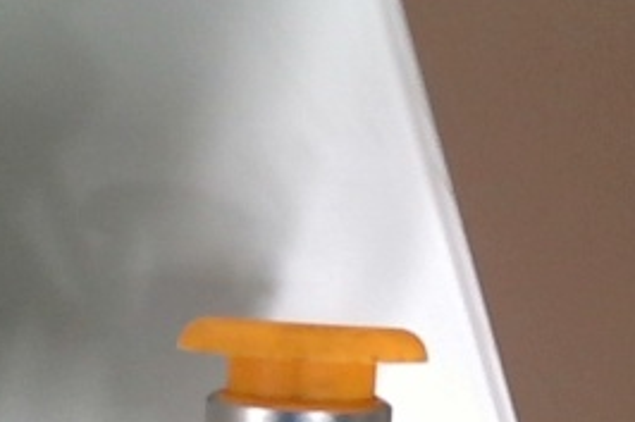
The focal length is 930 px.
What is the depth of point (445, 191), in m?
0.436
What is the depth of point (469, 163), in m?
0.437
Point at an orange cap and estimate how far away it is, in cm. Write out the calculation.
Pixel: (282, 363)
Opposite edges: (299, 403), (304, 325)
Size in the image = sqrt((304 - 299)^2 + (403 - 325)^2) = 78 px
Real size ≈ 1.3 cm
Depth = focal length * real size / size in the image = 930 * 1.3 / 78 = 15.5 cm
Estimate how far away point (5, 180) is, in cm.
15.3
